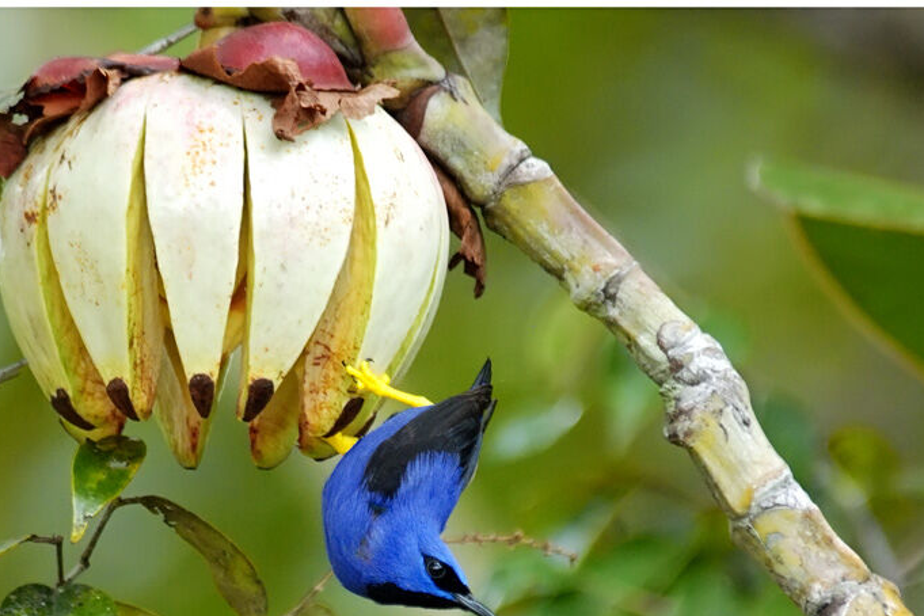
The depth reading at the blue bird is 67.6 cm.
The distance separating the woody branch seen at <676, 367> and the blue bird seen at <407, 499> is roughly 12.2 cm.
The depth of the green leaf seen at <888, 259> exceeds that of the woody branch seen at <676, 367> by 12.2 cm.
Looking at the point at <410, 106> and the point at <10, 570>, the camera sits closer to the point at <410, 106>.
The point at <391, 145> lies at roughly 58.5 cm from the camera.
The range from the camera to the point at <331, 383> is 58.4 cm.
